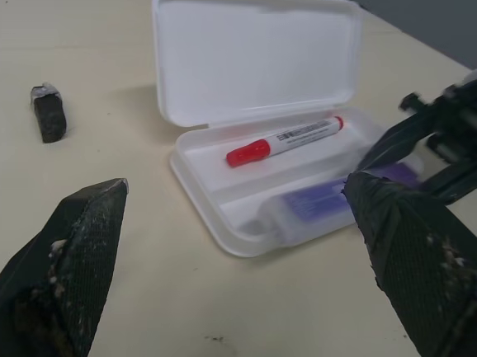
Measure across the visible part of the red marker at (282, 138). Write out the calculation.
Real size: about 1.6 cm
Opposite edges: (280, 131), (287, 150)
Size in pixels = sqrt((287 - 280)^2 + (150 - 131)^2) = 20 px
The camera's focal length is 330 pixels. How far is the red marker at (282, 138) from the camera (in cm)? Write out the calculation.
Depth = focal length * real size / size in pixels = 330 * 1.6 / 20 = 26.4 cm
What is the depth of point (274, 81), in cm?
25.0
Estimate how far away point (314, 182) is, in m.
0.236
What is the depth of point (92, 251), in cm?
7.3
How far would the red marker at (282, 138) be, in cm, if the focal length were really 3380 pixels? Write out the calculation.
Depth = focal length * real size / size in pixels = 3380 * 1.6 / 20 = 270.4 cm
